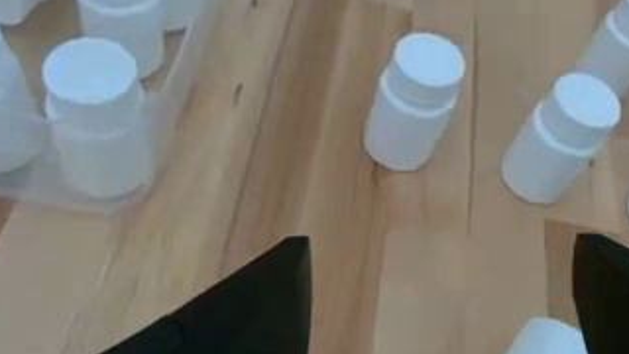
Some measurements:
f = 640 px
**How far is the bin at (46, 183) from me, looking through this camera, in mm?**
304 millimeters

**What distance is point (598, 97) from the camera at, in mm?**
304 millimeters

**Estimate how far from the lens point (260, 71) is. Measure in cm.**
37.7 centimeters

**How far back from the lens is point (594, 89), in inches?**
12.1 inches

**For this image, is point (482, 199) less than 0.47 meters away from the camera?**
yes

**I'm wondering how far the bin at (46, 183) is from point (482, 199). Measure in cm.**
21.8 centimeters

